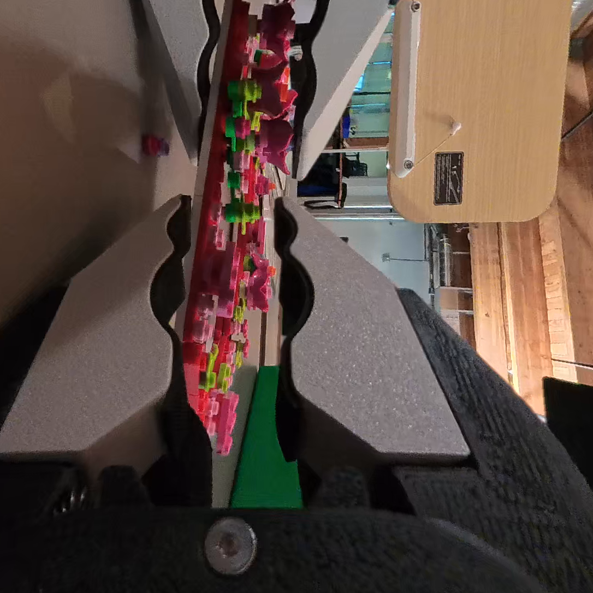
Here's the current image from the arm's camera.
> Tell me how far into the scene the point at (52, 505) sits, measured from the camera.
approx. 5.8 centimeters
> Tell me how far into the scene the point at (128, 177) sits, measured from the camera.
approx. 13.2 centimeters
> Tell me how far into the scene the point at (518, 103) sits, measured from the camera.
approx. 60.1 centimeters
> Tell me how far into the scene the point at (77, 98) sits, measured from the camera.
approx. 10.0 centimeters
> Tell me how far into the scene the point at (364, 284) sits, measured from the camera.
approx. 9.9 centimeters
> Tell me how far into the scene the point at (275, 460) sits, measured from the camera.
approx. 35.2 centimeters
